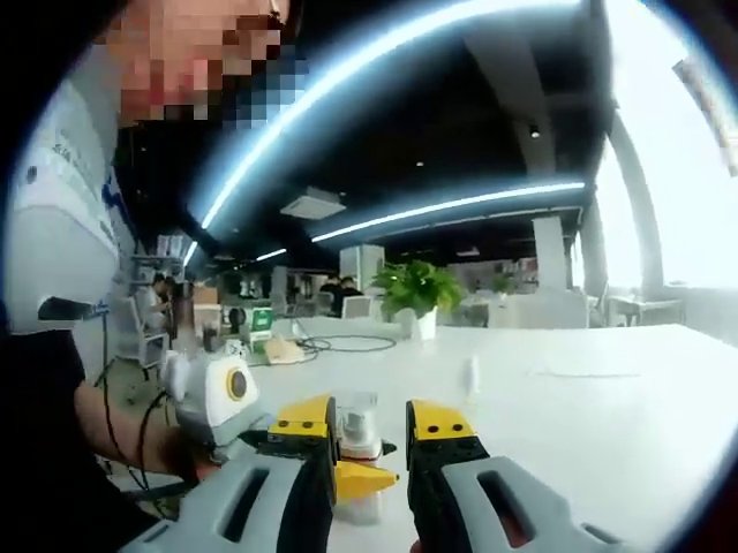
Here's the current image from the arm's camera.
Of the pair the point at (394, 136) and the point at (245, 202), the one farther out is the point at (245, 202).
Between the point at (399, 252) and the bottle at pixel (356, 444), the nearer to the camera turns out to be the bottle at pixel (356, 444).
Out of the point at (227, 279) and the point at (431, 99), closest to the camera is the point at (431, 99).
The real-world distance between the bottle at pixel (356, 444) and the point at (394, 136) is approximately 2.9 metres.
